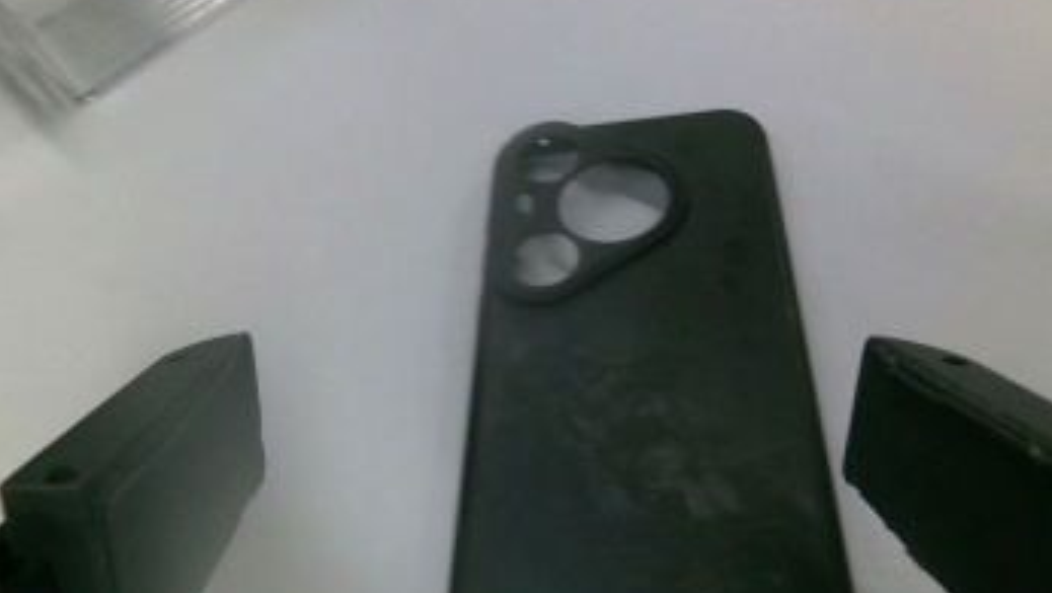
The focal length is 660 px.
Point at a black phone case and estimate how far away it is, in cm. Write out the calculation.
Location: (652, 412)
Edge pixels: (472, 396), (816, 396)
Apparent size = 816 - 472 = 344 px
Physical size: about 7.8 cm
Depth = focal length * physical size / apparent size = 660 * 7.8 / 344 = 15.0 cm
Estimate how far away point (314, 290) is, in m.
0.202
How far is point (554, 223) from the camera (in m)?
0.184
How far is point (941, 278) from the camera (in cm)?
15.6
